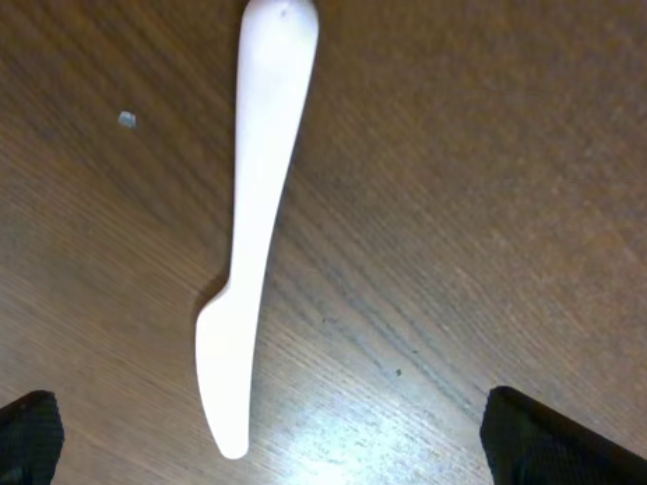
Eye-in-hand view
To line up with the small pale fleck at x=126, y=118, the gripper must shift left.
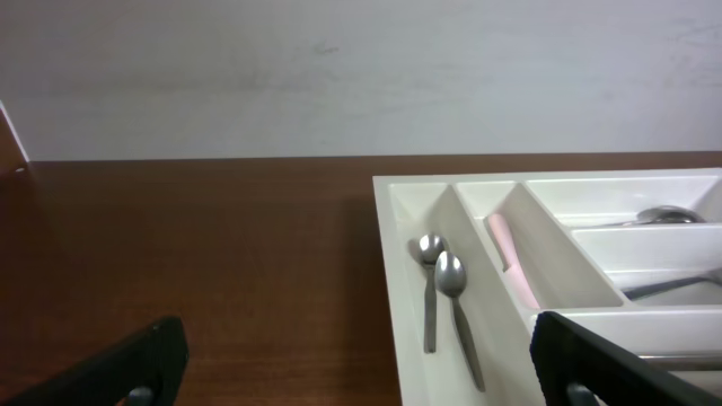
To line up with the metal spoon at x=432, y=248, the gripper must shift right.
